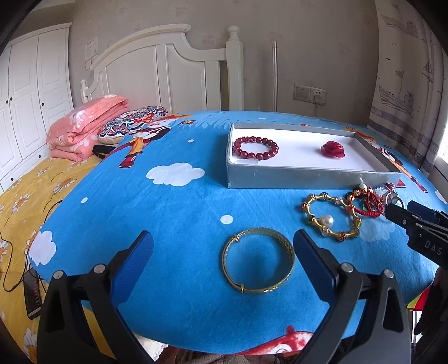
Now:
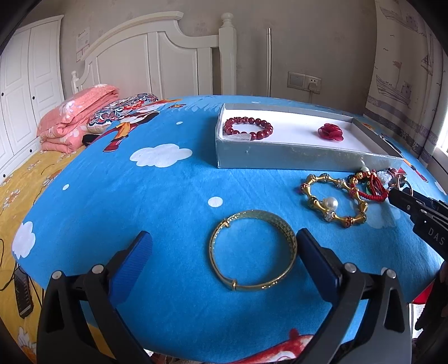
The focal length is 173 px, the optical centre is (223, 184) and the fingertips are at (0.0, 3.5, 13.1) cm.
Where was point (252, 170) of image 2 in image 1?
[259, 190]
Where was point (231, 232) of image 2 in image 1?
[240, 246]
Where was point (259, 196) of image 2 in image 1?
[264, 214]
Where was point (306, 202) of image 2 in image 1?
[306, 219]
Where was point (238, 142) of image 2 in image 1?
[246, 166]
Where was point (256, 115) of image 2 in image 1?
[263, 134]
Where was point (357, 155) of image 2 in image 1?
[356, 174]
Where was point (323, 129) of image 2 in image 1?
[326, 147]
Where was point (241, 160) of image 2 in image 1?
[249, 181]
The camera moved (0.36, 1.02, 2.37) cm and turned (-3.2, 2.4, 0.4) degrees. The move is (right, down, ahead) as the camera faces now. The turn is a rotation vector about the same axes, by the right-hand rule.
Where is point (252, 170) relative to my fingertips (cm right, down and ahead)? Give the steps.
In image 1: (259, 190)
Lens distortion: small
Without the rotation = (259, 190) rotated by (3.2, -2.4, -0.4) degrees = (251, 180)
Shift in y = 180 - 170 = 10 px
Pixels from centre = 180 - 184 = -4 px
Depth = (focal length * move down - pixels from centre * move ahead) / shift = (173 * 1.02 - (-4) * 2.37) / 10 = (176.46 - (-9.48)) / 10 = 185.94 / 10 = 18.6 cm
Right of the camera = (x - centre x) * depth / focal length = (252 - 223) * 18.6 / 173 = 3.1 cm
Down from the camera = (y - centre y) * depth / focal length = (170 - 184) * 18.6 / 173 = -1.5 cm
From the fingertips = (right, down, depth) - fingertips = (3.1, -1.5, 18.6) - (0.0, 3.5, 13.1) = (3.1, -5.0, 5.5) cm
Between the fingers? no
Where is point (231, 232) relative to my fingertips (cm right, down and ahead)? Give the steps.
In image 1: (240, 246)
Lens distortion: small
Without the rotation = (240, 246) rotated by (3.2, -2.4, -0.4) degrees = (233, 235)
Shift in y = 235 - 232 = 3 px, too small to triangulate
Depth: about 12.3 cm
Right of the camera = (x - centre x) * depth / focal length = (231 - 223) * 12.3 / 173 = 0.6 cm
Down from the camera = (y - centre y) * depth / focal length = (232 - 184) * 12.3 / 173 = 3.4 cm
From the fingertips = (right, down, depth) - fingertips = (0.6, 3.4, 12.3) - (0.0, 3.5, 13.1) = (0.6, -0.1, -0.8) cm
Between the fingers? yes
